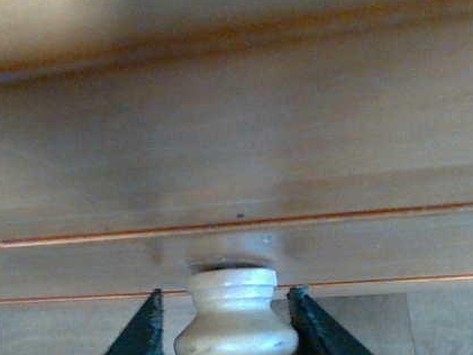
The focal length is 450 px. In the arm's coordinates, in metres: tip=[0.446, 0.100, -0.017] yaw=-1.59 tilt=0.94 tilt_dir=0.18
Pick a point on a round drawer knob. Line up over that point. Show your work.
Round drawer knob: pixel (234, 326)
Going straight down, the gripper lands at: (217, 300)
Offset right in the image ~ 0.005 m
Offset up in the image ~ -0.008 m
Image right, in the arm's axes = (cos(yaw), sin(yaw)) = (cos(-1.59), sin(-1.59)) = (-0.019, -1.000)
Image up, in the arm's axes = (-sin(yaw), cos(yaw)) = (1.000, -0.019)
Move = offset right * image right + offset up * image up = 0.005 * (-0.019, -1.000) + (-0.008) * (1.000, -0.019) = (-0.008, -0.005) m
Goal = tip + move = (0.446, 0.100) + (-0.008, -0.005) = (0.438, 0.095) m
Length of the move = sqrt((-0.008)**2 + (-0.005)**2) = 0.009 m
Already lined up (within 0.02 m)? 0.009 < 0.02, so yes
